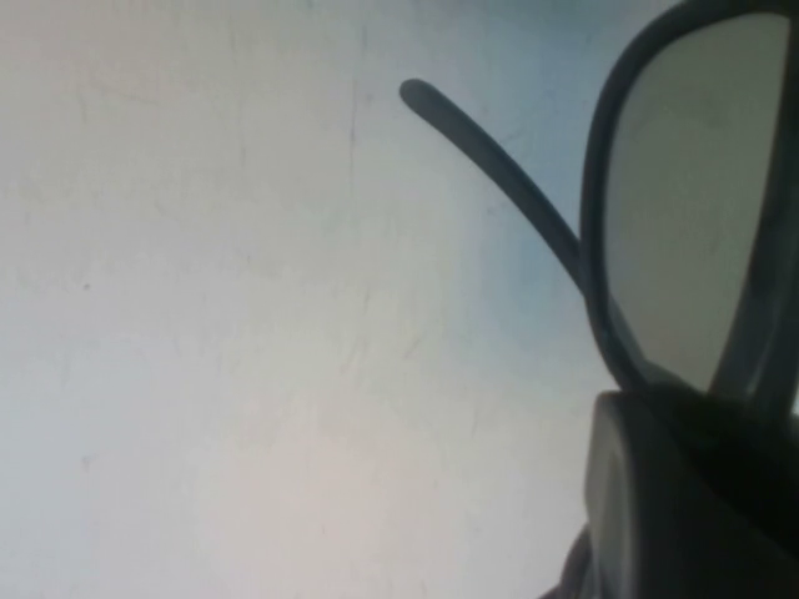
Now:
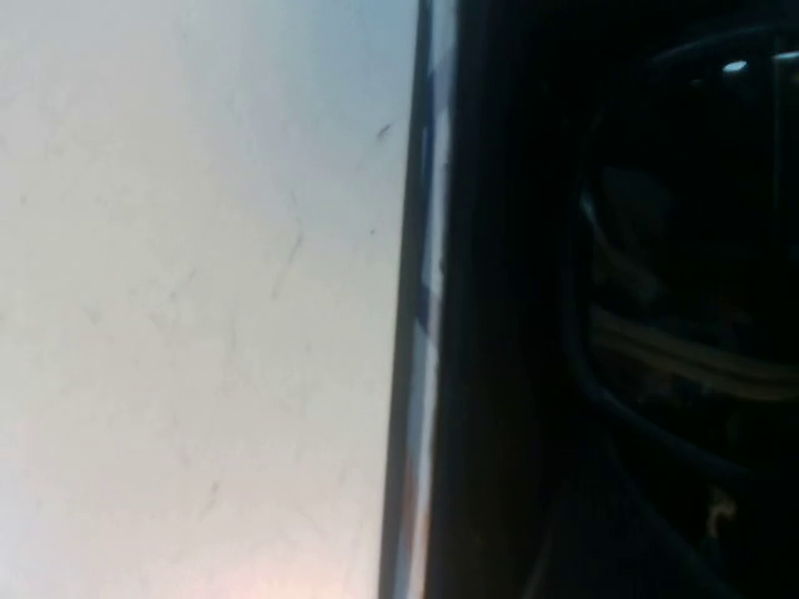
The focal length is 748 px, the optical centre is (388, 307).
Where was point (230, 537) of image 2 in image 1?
out of view
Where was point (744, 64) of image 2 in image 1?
out of view
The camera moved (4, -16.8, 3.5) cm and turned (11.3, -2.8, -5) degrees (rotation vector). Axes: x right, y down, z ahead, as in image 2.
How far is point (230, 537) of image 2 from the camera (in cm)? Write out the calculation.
Same point in image 1: out of view, so can't triangulate
Depth: about 13.8 cm
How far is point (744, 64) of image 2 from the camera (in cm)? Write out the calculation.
Same point in image 1: out of view, so can't triangulate
Depth: about 12.2 cm
